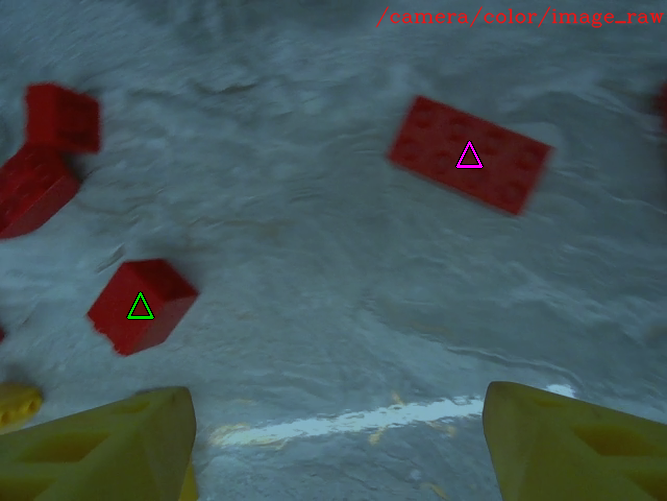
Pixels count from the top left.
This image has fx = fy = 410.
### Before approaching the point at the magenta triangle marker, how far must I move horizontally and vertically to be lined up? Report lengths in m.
right 0.058 meters / up 0.035 meters

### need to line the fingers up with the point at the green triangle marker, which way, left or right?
left

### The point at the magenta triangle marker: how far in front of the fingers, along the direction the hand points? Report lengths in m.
approximately 0.108 meters

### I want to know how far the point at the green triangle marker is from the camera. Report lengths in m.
approximately 0.200 meters

